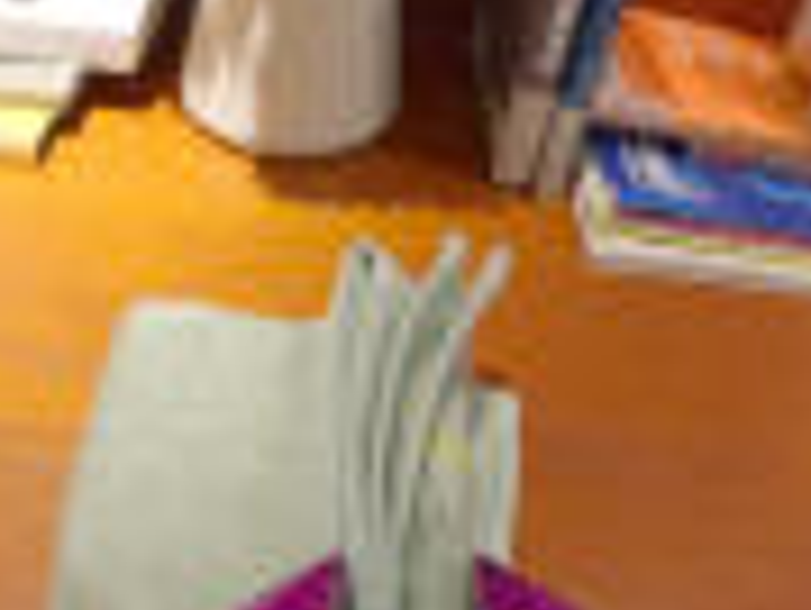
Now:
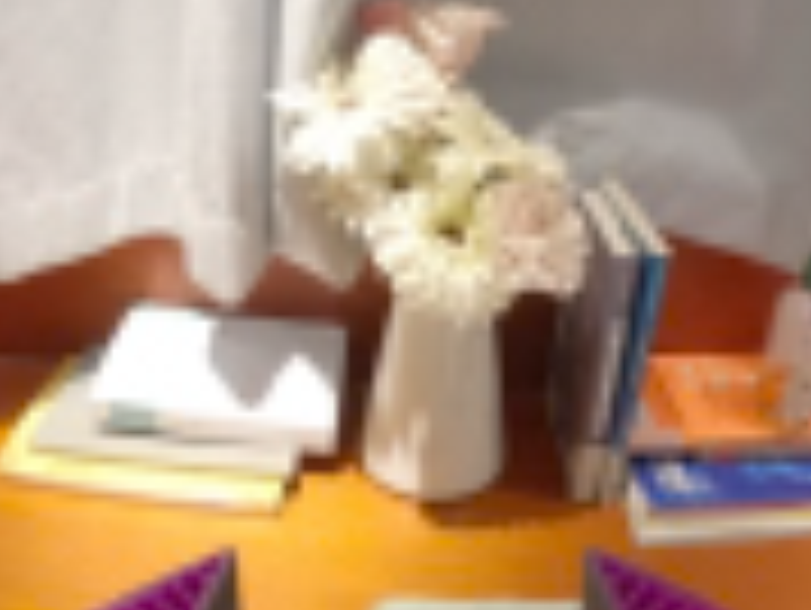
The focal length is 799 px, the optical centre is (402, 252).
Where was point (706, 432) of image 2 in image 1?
[705, 115]
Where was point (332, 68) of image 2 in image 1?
out of view
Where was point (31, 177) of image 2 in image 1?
out of view
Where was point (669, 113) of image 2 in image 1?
out of view
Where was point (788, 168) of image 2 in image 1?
out of view
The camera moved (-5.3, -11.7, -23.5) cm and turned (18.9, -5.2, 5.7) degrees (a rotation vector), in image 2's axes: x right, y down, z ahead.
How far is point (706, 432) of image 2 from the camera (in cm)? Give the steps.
Same point in image 1: (705, 115)
Lens distortion: too large to triangulate
Estimated depth ≈ 67.7 cm
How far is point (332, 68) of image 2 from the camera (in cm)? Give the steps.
Same point in image 1: out of view, so can't triangulate
Estimated depth ≈ 56.2 cm
